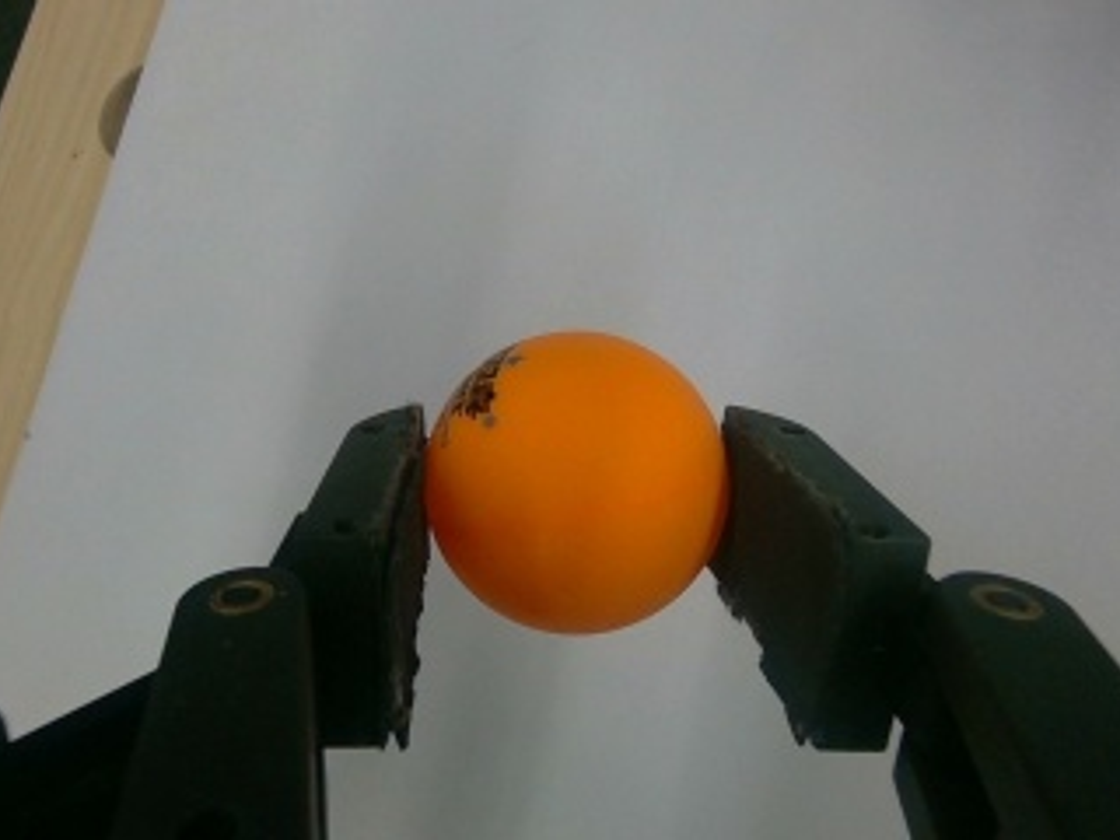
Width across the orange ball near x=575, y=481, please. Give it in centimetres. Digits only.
3.4

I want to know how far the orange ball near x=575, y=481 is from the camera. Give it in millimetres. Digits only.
77

